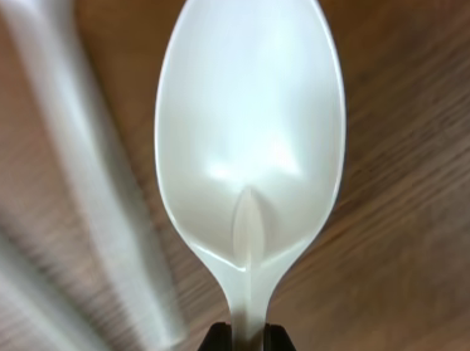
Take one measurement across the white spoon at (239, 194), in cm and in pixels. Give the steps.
Physical size ≈ 4.8 cm
Endpoints: (161, 194), (335, 194)
Size in the image = 335 - 161 = 174 px
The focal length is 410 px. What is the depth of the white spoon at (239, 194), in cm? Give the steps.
Distance = focal length * physical size / size in the image = 410 * 4.8 / 174 = 11.3 cm
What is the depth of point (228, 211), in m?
0.112
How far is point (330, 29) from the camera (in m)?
0.105
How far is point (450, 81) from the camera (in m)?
0.106
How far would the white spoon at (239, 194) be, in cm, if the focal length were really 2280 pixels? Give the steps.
Distance = focal length * physical size / size in the image = 2280 * 4.8 / 174 = 62.9 cm
